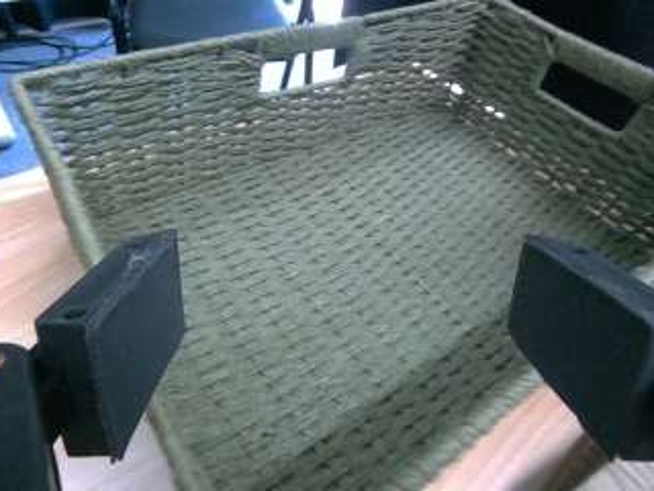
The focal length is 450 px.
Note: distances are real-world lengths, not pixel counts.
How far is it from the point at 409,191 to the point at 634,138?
0.169m

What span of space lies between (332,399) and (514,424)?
4.14 inches

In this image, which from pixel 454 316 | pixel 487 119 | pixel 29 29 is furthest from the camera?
pixel 29 29

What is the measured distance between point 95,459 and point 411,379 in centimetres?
17.4

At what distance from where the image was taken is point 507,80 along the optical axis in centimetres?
40.5

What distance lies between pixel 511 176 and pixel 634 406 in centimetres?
37.4

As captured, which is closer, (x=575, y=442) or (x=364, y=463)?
(x=364, y=463)

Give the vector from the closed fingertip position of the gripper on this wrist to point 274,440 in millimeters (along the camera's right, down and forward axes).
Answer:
(-31, 94, 115)

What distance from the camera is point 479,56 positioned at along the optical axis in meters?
0.420

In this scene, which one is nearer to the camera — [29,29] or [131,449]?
[131,449]

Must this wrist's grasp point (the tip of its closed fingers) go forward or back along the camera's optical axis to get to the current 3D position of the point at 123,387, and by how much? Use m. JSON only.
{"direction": "back", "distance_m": 0.042}

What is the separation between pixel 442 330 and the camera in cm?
28.9

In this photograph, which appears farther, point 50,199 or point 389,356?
point 50,199

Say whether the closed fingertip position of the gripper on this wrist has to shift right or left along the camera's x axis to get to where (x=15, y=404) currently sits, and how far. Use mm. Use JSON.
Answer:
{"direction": "left", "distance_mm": 43}

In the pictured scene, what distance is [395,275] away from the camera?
0.315 m

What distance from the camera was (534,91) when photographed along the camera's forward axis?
0.389 m

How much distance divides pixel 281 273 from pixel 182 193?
10.8 centimetres

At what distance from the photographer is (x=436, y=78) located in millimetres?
436

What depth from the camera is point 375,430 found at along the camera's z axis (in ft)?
0.786

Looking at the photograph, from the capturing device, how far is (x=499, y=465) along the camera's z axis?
24.0 centimetres

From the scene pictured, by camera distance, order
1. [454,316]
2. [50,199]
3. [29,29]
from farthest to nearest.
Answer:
1. [29,29]
2. [50,199]
3. [454,316]

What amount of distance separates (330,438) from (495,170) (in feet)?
0.961

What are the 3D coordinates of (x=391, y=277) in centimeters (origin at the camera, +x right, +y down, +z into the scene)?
(4.5, 2.2, 31.4)

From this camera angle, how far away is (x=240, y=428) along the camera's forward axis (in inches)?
9.06

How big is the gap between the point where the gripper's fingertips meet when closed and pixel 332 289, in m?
0.187

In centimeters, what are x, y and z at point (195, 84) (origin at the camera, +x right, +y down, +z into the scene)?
(-8.6, -10.5, 28.5)

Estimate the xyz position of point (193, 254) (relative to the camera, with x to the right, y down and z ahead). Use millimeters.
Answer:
(-93, 6, 303)
